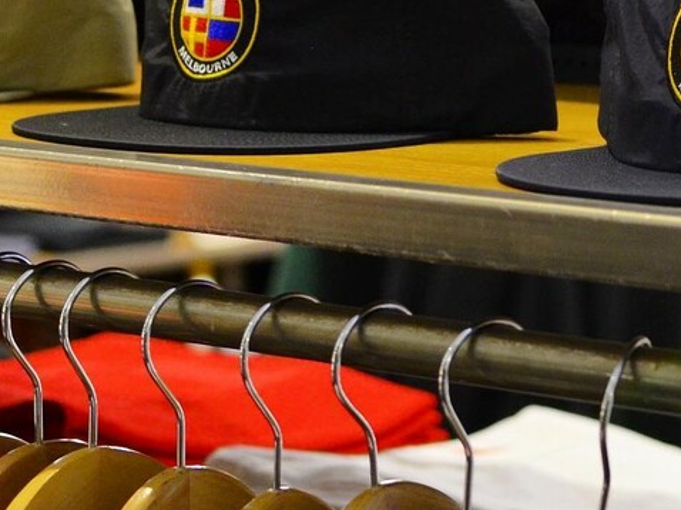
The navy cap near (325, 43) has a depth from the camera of 1.30 meters.
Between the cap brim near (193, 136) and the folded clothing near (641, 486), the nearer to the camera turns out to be the cap brim.
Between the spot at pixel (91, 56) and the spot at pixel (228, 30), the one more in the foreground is the spot at pixel (228, 30).
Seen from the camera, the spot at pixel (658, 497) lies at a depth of 1.58 meters.
